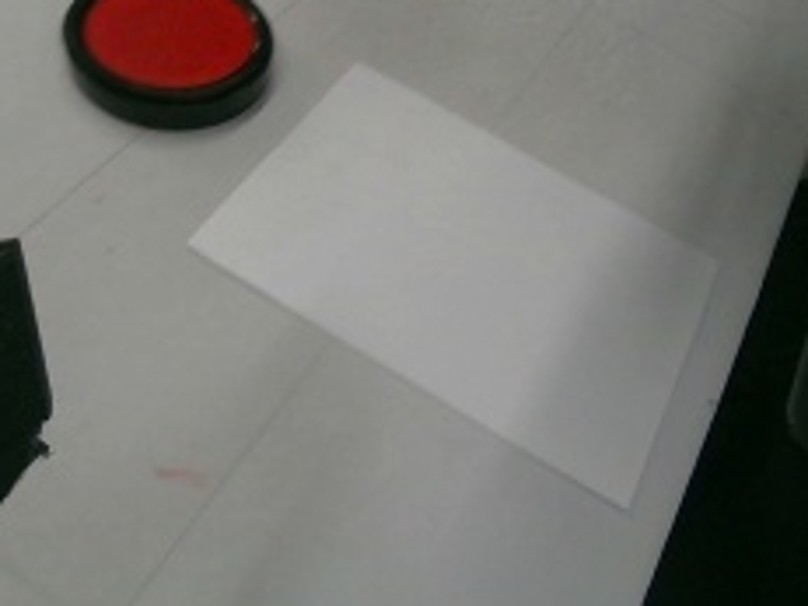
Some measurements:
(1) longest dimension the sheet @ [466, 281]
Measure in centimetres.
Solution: 14.9 centimetres
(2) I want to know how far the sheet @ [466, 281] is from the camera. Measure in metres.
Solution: 0.240 metres
